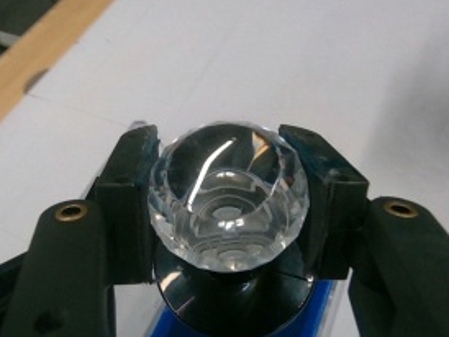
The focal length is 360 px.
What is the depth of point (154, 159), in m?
0.098
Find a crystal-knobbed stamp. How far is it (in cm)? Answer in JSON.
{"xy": [226, 198], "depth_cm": 9.0}
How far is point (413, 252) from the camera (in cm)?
6.4
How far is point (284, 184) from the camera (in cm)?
8.9
